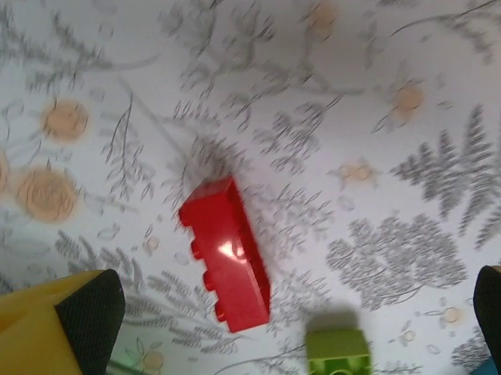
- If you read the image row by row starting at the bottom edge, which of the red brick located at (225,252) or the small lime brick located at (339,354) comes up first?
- the small lime brick
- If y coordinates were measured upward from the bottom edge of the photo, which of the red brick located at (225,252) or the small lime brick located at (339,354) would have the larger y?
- the red brick
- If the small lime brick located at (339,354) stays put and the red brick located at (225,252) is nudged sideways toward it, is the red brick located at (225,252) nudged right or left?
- right
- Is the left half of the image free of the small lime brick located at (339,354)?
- yes
